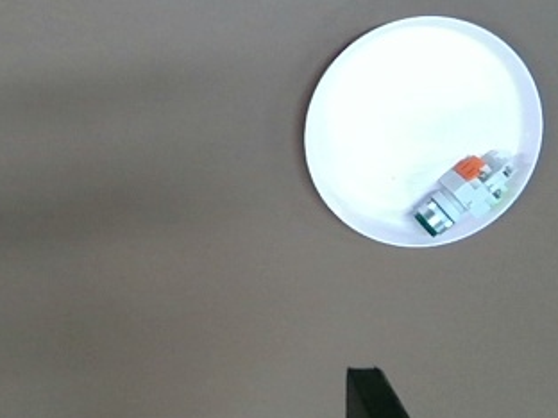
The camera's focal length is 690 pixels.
For the white plate @ 428,91, the width is 18 cm.
The depth of the white plate @ 428,91 is 55 cm.
